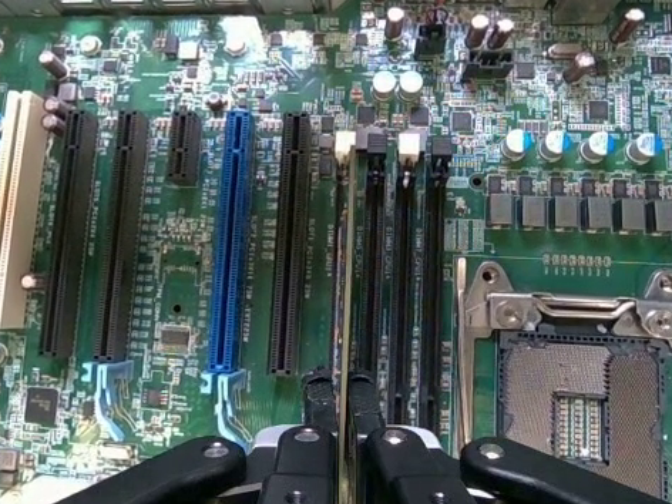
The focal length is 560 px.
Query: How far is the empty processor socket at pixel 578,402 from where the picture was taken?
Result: 7.3 in
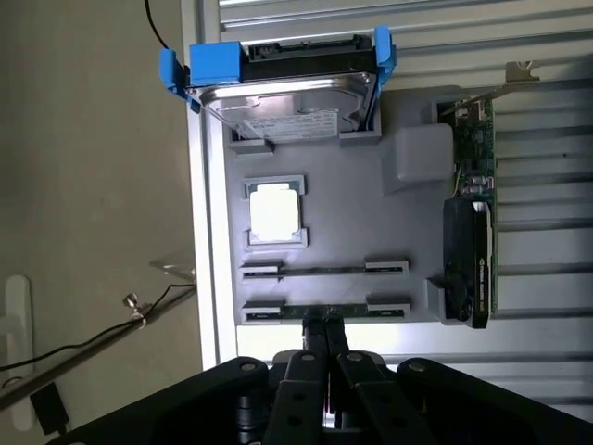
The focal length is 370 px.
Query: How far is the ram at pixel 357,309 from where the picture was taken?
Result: 12.6 in
